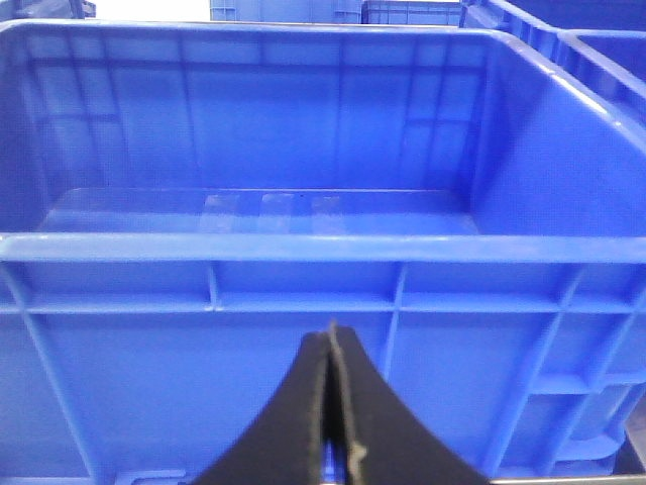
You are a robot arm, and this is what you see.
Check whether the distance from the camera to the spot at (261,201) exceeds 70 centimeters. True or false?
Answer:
False.
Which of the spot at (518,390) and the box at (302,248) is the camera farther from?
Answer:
The spot at (518,390).
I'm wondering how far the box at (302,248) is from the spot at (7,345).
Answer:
Approximately 11.9 centimeters.
